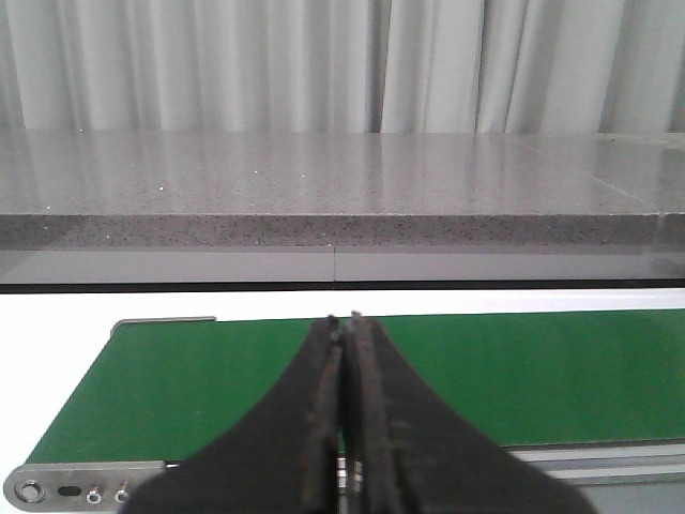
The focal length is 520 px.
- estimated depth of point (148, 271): 0.623 metres
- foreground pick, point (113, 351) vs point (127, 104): Point (113, 351)
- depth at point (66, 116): 1.149 metres
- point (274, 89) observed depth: 1.196 metres
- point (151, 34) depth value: 1.103 metres
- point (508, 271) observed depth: 0.634 metres
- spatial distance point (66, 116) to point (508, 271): 0.997 metres
